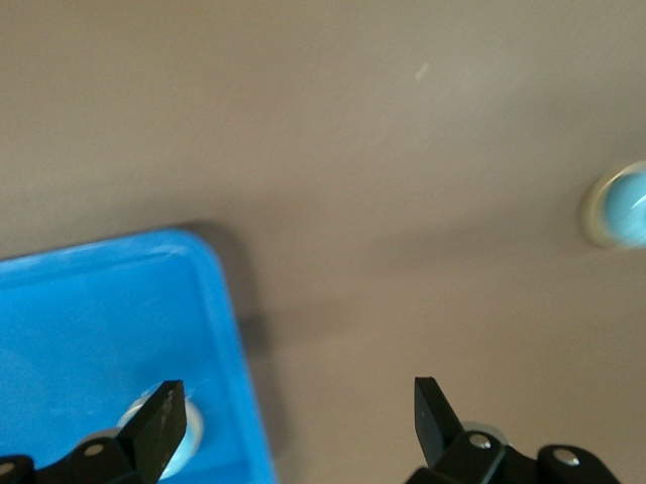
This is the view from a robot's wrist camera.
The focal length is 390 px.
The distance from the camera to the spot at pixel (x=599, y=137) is 30.3 centimeters.
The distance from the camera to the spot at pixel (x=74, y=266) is 26.0 centimeters.
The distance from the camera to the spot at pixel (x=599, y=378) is 34.7 centimeters.
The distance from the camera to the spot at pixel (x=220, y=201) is 29.2 centimeters.
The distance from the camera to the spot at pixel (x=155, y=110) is 27.6 centimeters.
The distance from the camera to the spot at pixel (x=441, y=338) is 32.9 centimeters.
